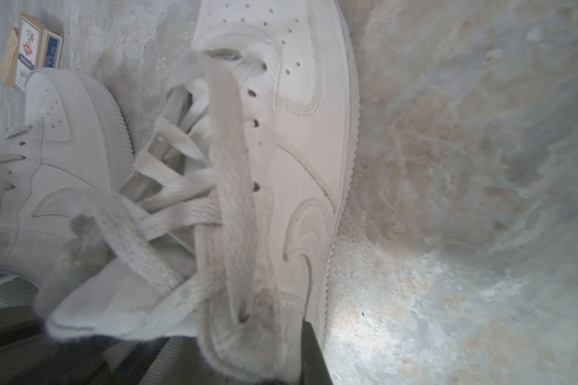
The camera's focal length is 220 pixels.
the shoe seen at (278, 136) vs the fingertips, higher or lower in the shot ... higher
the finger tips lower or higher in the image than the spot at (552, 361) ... higher
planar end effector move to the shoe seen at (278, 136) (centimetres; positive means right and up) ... (-0.6, +7.1)
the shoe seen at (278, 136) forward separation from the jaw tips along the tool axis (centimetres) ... 3.0
